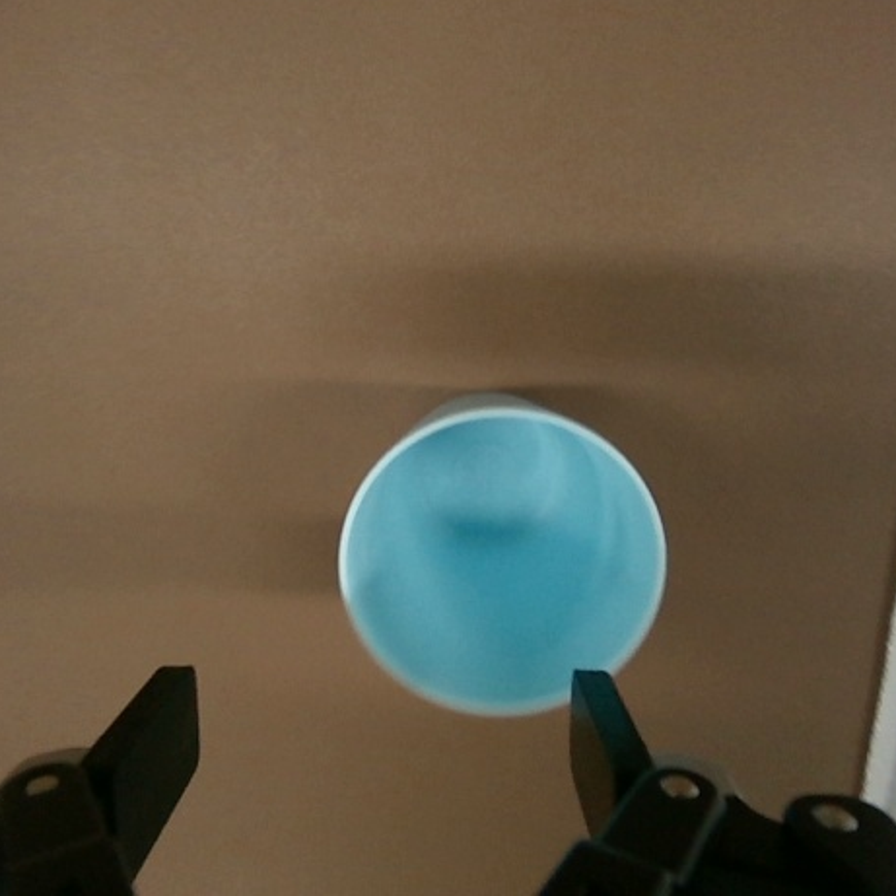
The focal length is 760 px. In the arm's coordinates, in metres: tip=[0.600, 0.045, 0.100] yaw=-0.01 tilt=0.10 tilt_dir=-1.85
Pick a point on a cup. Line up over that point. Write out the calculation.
Cup: at (504, 547)
Going straight down, the gripper lands at: (406, 571)
Error right in the image ≈ 0.033 m
Error up in the image ≈ 0.009 m
Image right, in the arm's axes = (cos(yaw), sin(yaw)) = (cos(-0.01), sin(-0.01)) = (1.000, -0.010)
Image up, in the arm's axes = (-sin(yaw), cos(yaw)) = (0.010, 1.000)
Move = error right * image right + error up * image up = 0.033 * (1.000, -0.010) + 0.009 * (0.010, 1.000) = (0.033, 0.009) m
New position = tip + move = (0.600, 0.045) + (0.033, 0.009) = (0.633, 0.054) m
Length of the move = sqrt(0.033^2 + 0.009^2) = 0.034 m
Lined up already (within 0.02 m)? 0.034 >= 0.02, so no
